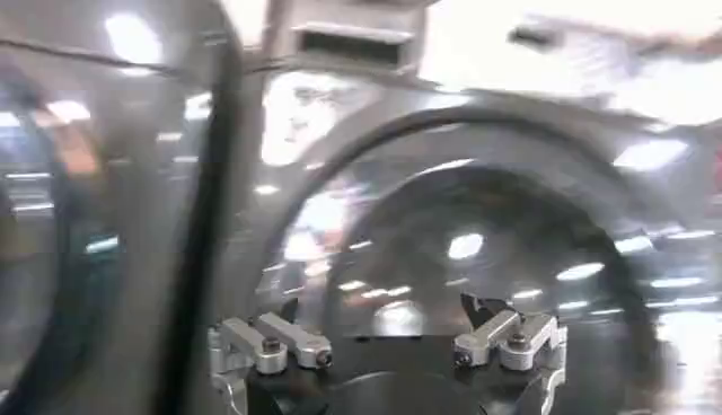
At what distance from the camera does the point at column 71, row 300 appear?
1) 0.42 meters
2) 2.21 meters
3) 0.74 meters
4) 1.28 meters
1)
What distance is there between the point at column 149, row 95 and the point at column 107, row 219?
1) 0.16 meters
2) 0.33 meters
1)
Estimate depth: the point at column 85, row 208.
1) 0.44 meters
2) 0.21 meters
1)
At what distance from the camera does the point at column 149, row 95 appear?
1) 0.23 meters
2) 0.47 meters
2)
Between the point at column 33, row 91 and the point at column 71, row 300, how far is it?
1) 0.25 meters
2) 0.17 meters
1)
